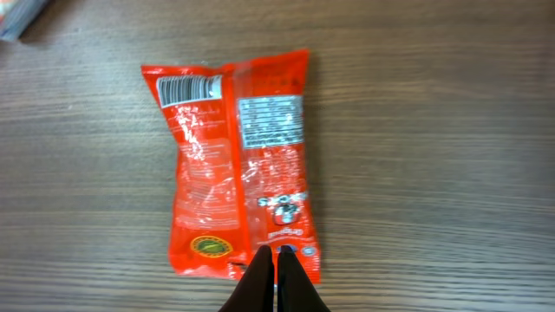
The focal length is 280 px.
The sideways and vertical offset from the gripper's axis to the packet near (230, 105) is 28 millimeters to the left and 27 millimeters up.
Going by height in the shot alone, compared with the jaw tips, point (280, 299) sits lower.
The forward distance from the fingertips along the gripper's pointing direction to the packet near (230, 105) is 100 millimeters.
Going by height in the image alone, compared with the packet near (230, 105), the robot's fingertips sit lower.
